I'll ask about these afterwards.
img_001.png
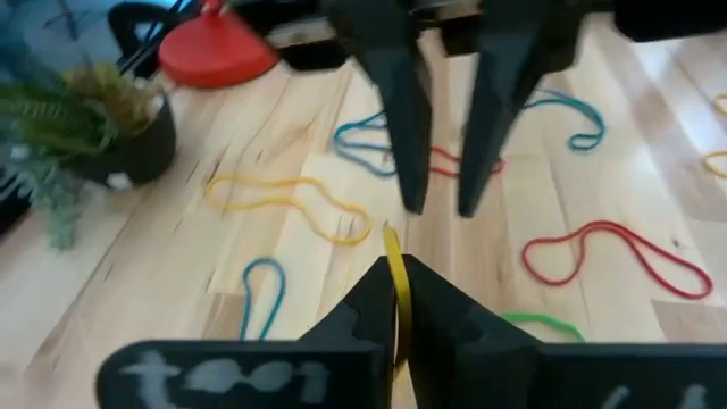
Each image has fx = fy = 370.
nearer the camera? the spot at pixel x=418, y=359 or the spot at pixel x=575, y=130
spot at pixel x=418, y=359
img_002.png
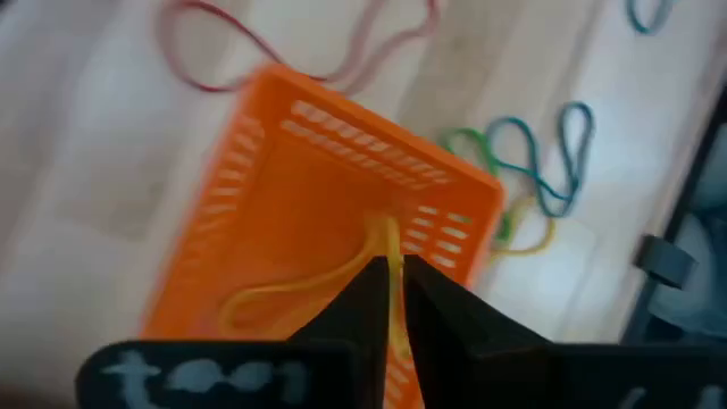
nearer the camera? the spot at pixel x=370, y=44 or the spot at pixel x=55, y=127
spot at pixel x=55, y=127
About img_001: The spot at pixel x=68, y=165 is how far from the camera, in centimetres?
28.4
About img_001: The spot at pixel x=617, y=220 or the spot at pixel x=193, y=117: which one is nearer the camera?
spot at pixel x=617, y=220
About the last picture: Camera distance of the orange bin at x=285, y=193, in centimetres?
18.1
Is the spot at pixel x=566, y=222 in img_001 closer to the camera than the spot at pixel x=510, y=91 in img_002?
no
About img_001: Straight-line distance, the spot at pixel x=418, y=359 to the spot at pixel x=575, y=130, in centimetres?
35.5
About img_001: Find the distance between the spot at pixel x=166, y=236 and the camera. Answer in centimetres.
29.3
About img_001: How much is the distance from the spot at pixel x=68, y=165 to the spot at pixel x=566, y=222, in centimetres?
39.1
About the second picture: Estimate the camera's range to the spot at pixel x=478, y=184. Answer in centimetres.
15.7
